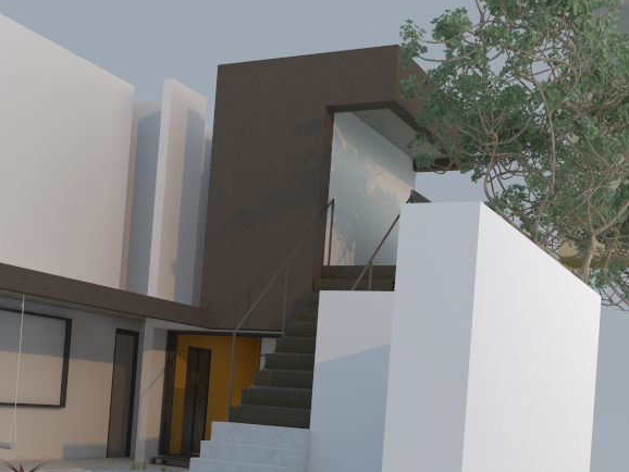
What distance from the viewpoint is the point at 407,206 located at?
19.1 feet

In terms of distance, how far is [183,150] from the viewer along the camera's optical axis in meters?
15.1

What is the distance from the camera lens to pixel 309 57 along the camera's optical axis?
1356cm

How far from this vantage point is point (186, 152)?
49.8 ft

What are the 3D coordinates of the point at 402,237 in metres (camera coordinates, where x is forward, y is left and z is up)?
(5.80, -0.52, -0.01)

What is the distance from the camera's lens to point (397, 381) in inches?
222

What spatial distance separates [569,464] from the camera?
8.19m

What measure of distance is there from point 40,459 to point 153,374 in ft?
6.92

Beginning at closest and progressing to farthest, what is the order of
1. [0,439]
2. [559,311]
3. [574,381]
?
[559,311] → [574,381] → [0,439]

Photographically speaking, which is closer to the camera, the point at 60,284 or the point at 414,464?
the point at 414,464

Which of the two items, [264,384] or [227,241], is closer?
[264,384]

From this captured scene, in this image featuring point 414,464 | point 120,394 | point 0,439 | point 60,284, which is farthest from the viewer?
point 120,394

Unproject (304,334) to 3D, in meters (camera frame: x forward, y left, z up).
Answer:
(12.02, 0.13, -1.23)

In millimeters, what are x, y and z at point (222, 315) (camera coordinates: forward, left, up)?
(13416, 1286, -1112)

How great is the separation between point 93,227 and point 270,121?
3.12m

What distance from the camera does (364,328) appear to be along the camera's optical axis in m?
10.2

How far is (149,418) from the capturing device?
14.1 m

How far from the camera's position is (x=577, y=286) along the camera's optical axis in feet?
27.1

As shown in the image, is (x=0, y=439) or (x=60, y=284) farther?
(x=0, y=439)

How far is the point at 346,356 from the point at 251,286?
339 cm

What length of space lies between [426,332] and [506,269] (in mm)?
866

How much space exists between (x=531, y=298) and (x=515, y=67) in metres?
4.65

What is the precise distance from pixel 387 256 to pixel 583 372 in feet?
22.7
